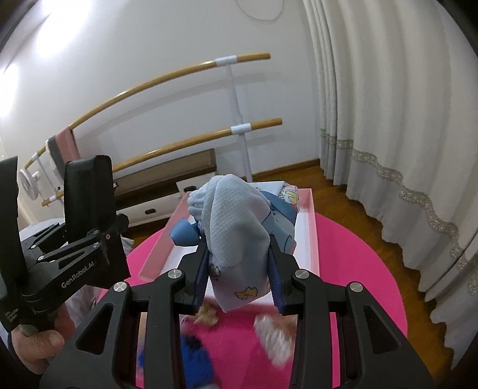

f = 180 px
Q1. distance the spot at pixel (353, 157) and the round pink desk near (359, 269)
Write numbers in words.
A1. one hundred twelve centimetres

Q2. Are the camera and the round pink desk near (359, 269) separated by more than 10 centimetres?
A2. yes

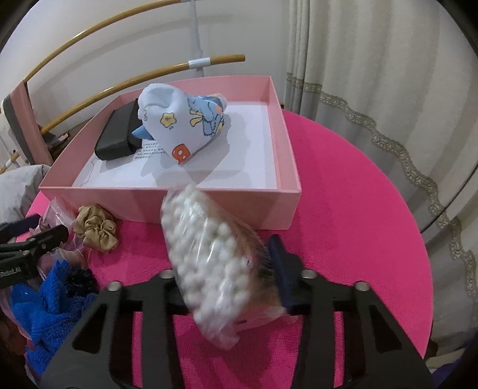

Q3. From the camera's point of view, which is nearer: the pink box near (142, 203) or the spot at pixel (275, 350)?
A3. the spot at pixel (275, 350)

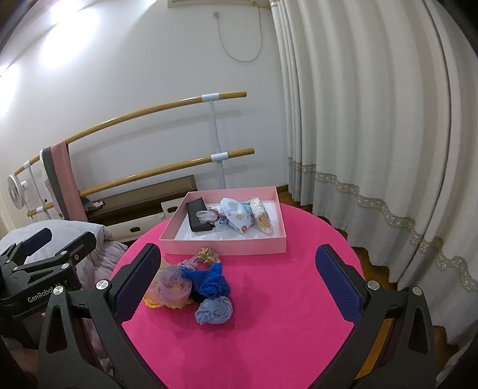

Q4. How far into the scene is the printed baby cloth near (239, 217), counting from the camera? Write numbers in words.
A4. forty-three centimetres

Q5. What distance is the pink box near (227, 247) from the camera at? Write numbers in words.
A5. thirty-nine centimetres

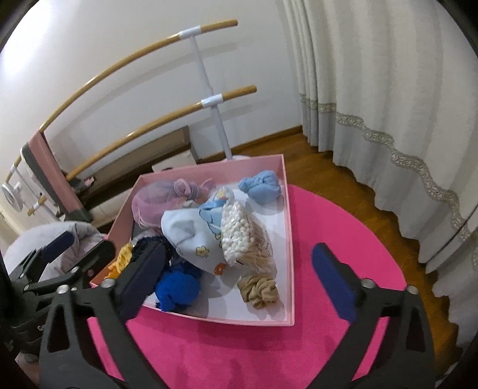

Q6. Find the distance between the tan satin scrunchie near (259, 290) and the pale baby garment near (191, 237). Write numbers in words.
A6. nine centimetres

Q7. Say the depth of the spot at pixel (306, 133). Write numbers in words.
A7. one hundred fifty-eight centimetres

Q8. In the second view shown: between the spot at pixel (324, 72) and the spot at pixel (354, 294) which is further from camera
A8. the spot at pixel (324, 72)

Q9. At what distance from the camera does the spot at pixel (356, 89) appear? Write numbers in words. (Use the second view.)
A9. seventy-two centimetres

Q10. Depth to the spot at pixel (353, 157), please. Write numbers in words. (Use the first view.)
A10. one hundred ten centimetres

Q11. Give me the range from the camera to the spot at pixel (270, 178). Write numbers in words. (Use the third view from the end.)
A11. seventeen centimetres

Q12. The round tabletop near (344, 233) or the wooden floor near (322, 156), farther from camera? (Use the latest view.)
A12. the wooden floor

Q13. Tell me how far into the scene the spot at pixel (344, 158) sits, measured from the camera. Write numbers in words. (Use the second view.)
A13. nineteen centimetres

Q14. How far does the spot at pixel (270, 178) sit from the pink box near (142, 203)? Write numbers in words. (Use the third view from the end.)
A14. twelve centimetres

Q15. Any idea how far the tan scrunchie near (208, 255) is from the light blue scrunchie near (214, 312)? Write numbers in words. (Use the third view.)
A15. fourteen centimetres

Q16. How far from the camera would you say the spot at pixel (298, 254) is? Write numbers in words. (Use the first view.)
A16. thirty centimetres

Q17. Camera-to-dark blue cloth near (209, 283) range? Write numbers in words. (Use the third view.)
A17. twenty-six centimetres

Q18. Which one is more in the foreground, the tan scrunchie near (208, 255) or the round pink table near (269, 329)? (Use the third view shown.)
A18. the round pink table

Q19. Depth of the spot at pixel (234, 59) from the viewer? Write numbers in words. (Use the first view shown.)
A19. ninety-three centimetres

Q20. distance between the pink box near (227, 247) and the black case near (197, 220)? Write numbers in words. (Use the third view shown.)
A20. fourteen centimetres

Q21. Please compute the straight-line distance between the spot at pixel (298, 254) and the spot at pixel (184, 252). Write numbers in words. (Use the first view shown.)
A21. twenty-three centimetres

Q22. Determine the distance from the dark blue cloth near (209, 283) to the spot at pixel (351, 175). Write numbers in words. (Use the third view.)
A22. one hundred twenty-one centimetres

